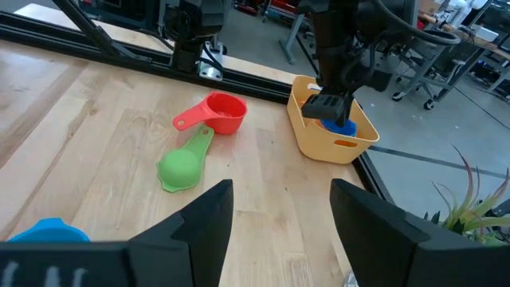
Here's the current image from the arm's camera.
<question>If the wrist camera were remounted upside down, on which side of the red measuring cup would the gripper show up in its photos, left or right?</question>
<answer>left</answer>
<question>Holding the red measuring cup still, which way must the gripper be shifted, right or left as the camera sees it, to end up at the red measuring cup?</question>
<answer>left</answer>
